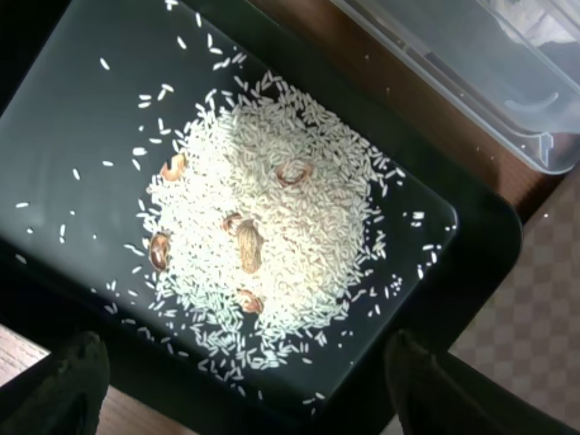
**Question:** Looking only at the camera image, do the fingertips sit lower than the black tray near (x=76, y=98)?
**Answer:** yes

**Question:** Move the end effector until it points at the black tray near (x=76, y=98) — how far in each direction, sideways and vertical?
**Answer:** left by 8.7 cm, up by 2.9 cm

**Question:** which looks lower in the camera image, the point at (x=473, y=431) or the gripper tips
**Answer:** the point at (x=473, y=431)

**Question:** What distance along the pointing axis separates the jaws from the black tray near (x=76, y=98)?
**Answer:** ~14.5 cm

